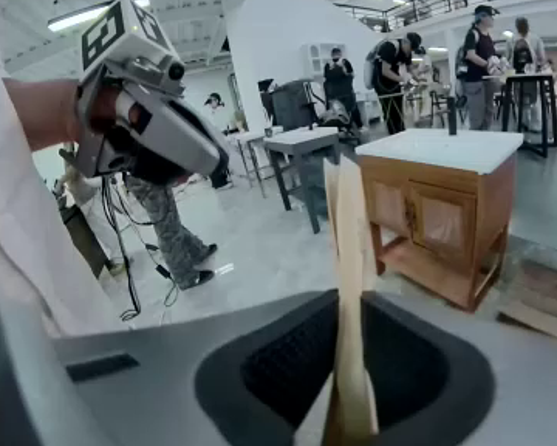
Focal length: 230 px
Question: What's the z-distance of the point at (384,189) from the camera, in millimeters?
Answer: It's 927 mm away.

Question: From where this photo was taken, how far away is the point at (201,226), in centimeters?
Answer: 271.0 cm.

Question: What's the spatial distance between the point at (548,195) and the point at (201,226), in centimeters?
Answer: roughly 310.8 cm

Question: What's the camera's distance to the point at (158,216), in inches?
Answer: I'd estimate 58.8 in.

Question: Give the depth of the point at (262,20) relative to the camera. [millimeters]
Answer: It's 3045 mm away.

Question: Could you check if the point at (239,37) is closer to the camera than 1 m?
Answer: No.

